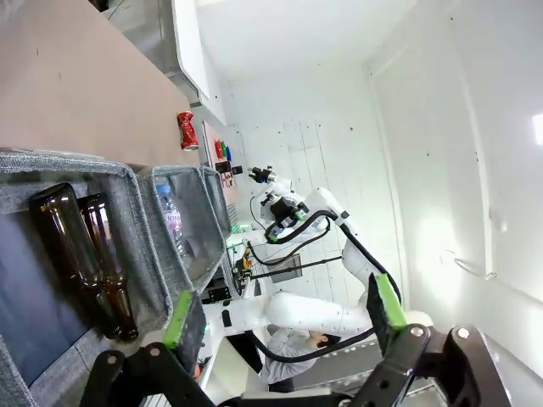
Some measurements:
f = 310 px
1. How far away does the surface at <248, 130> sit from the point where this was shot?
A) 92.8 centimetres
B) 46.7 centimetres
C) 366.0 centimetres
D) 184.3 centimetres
C
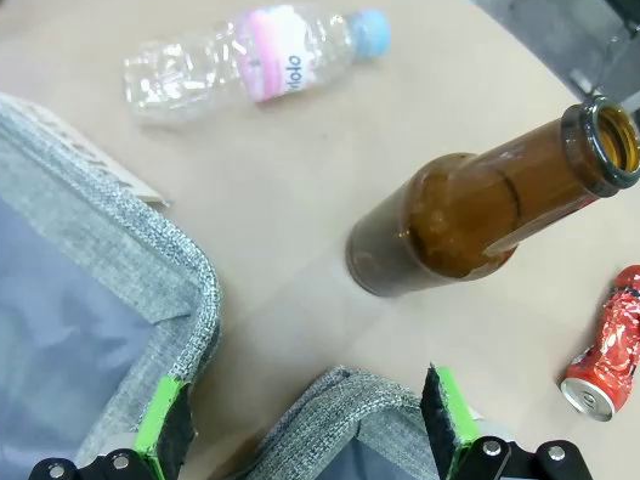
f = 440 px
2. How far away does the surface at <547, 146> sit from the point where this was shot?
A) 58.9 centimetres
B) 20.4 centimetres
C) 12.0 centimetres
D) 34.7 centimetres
C
